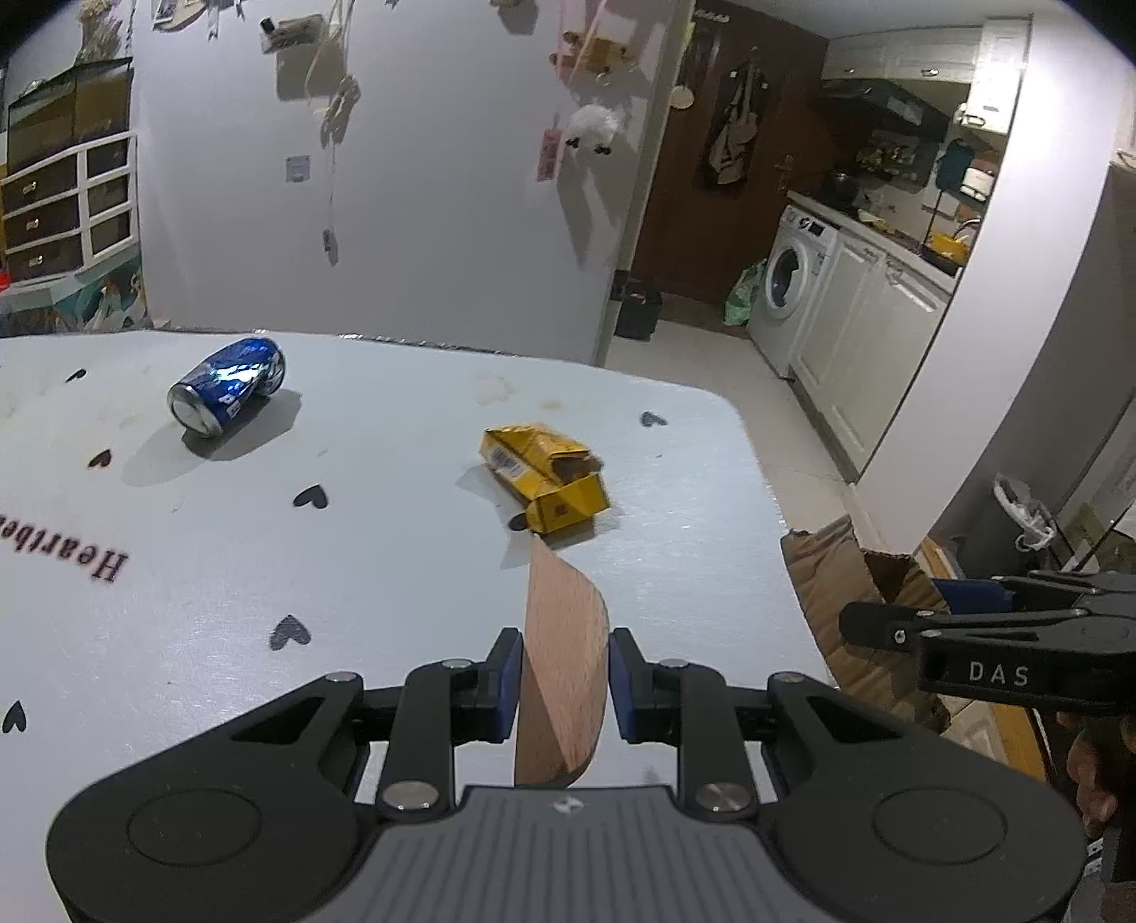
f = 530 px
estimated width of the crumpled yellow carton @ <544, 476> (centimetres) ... 6.3
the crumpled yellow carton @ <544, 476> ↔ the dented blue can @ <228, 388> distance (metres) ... 0.268
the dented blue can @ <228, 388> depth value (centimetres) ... 35.5
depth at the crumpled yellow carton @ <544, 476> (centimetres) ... 37.3
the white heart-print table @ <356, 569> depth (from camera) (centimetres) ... 31.6
